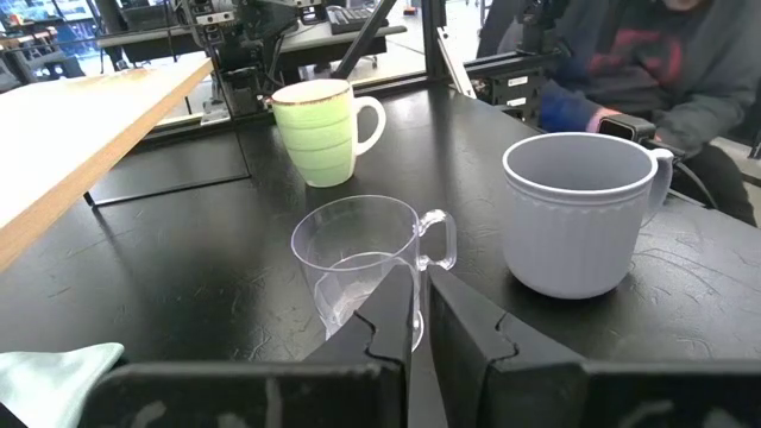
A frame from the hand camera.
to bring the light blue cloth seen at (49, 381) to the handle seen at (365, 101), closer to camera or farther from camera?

farther

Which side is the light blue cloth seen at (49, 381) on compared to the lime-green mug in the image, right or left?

left

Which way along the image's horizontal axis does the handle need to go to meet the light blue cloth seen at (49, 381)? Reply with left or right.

left

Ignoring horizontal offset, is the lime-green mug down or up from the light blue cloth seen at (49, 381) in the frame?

up

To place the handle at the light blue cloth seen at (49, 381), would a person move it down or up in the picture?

down

